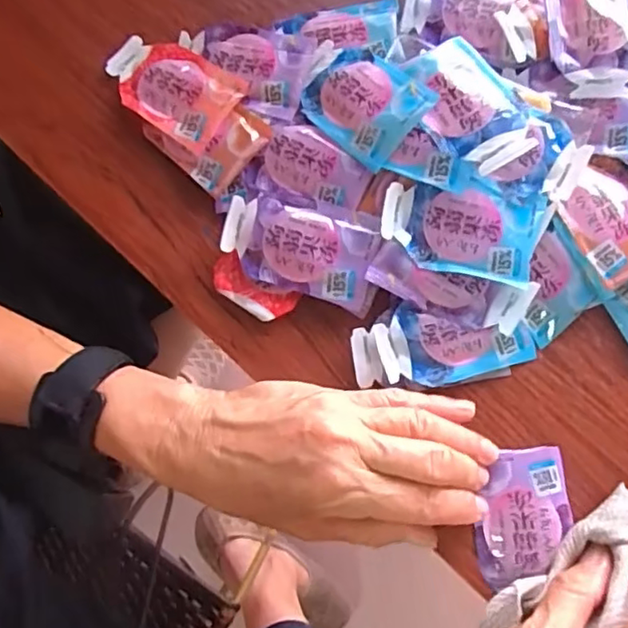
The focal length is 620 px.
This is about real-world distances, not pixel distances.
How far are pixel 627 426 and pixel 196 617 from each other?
35.6 cm

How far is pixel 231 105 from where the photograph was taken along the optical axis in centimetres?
33.1

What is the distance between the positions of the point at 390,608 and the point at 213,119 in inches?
33.12

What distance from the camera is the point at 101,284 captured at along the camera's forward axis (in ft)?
1.561

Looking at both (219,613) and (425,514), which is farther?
(219,613)

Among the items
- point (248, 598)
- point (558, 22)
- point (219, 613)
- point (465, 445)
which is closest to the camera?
point (465, 445)

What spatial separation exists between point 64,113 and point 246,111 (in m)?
0.104

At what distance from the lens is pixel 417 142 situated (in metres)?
0.305

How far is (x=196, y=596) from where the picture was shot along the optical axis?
0.489 meters

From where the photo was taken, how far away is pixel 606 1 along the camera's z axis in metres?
0.321

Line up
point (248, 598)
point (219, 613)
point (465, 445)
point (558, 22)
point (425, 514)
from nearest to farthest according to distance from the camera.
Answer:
point (425, 514) < point (465, 445) < point (558, 22) < point (219, 613) < point (248, 598)

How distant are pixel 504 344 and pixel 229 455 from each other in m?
0.148

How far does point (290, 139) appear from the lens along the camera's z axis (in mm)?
324

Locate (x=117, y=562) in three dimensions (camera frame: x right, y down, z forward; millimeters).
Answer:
(-159, 202, 501)

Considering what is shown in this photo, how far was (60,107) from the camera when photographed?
0.344m

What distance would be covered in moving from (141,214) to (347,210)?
0.112m

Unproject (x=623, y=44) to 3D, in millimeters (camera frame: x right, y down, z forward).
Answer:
(160, -139, 318)

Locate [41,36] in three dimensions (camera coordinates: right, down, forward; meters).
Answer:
(-0.157, -0.159, 0.354)

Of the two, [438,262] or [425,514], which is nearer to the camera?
[425,514]

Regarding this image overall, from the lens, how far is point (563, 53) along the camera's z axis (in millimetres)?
322

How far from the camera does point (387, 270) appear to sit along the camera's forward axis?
1.013ft

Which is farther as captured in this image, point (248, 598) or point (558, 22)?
point (248, 598)

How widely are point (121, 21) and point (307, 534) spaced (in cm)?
29.6
